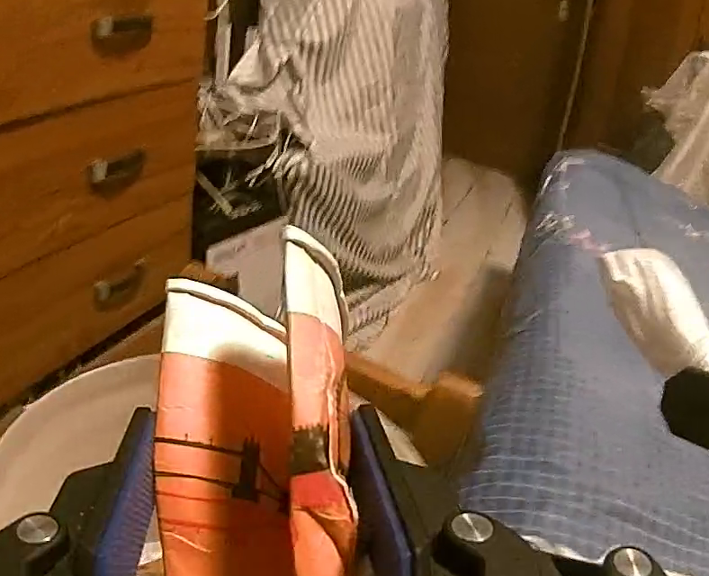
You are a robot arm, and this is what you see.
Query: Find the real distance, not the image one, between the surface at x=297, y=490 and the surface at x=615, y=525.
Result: approx. 303mm
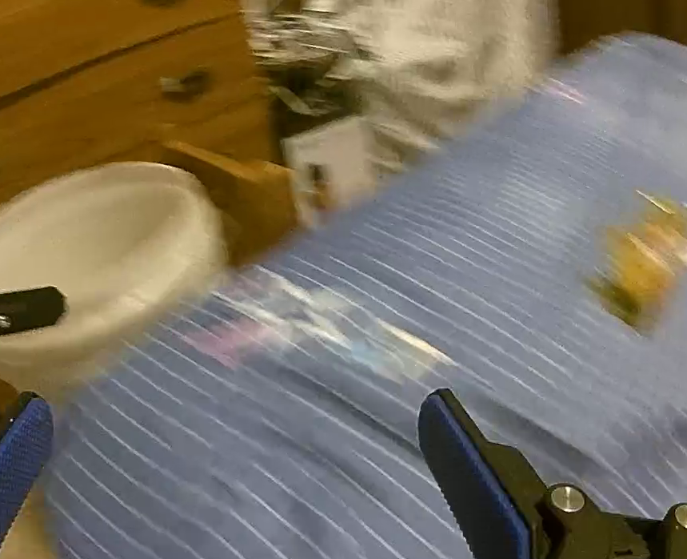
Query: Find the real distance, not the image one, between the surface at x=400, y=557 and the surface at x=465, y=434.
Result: approx. 127mm
